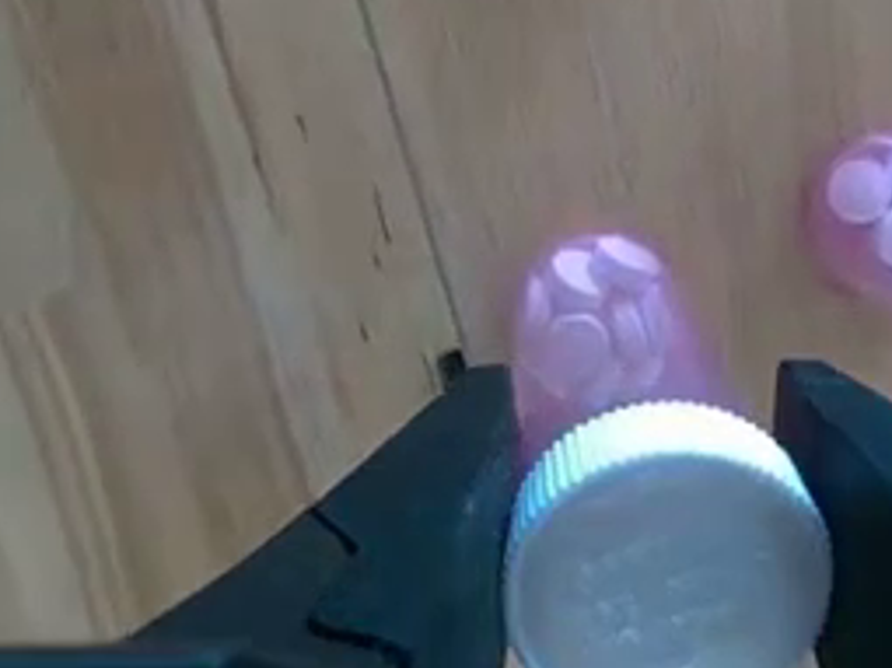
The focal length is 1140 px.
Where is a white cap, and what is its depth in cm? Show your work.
Position in the image: (666, 533)
Edge pixels: (508, 566), (827, 566)
Apparent size = 827 − 508 = 319 px
Actual size ≈ 2.4 cm
Depth = focal length × actual size ÷ apparent size = 1140 × 2.4 ÷ 319 = 8.6 cm
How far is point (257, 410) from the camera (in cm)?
29.3
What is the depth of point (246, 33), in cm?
27.8
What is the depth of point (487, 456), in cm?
8.4
